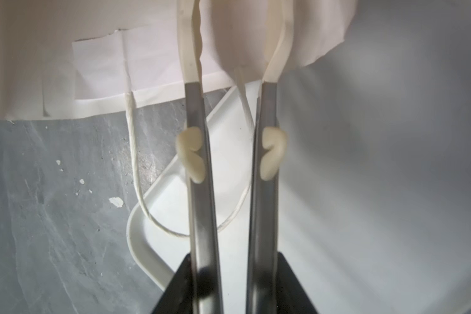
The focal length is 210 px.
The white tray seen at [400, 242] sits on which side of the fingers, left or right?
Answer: right
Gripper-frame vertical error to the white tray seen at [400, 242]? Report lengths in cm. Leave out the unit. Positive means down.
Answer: 4.9
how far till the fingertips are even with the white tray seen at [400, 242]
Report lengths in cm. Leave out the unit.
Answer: 4.9
